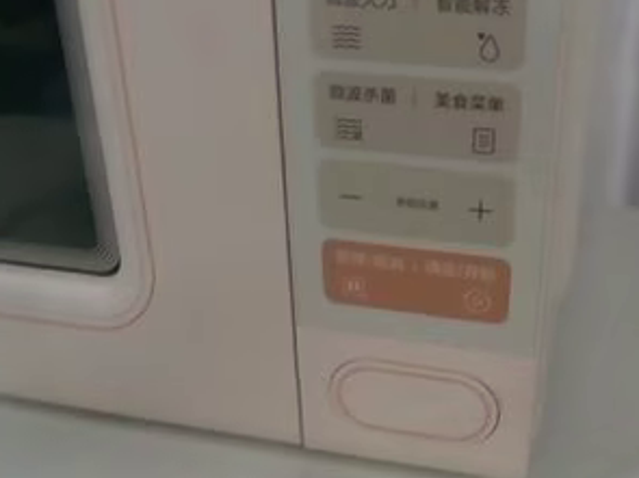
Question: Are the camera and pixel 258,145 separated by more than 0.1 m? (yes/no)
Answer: yes

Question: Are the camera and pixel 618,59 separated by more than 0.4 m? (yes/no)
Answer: yes

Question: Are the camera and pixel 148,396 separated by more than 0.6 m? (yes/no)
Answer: no

